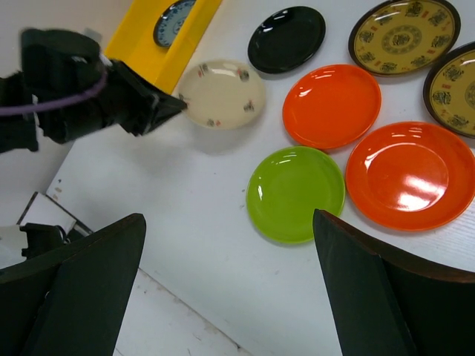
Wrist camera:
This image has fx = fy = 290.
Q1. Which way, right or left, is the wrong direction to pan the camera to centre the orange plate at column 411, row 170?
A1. Left

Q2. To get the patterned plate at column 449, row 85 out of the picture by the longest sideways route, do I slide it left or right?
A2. Left

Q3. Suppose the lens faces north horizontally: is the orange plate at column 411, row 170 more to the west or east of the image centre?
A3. East

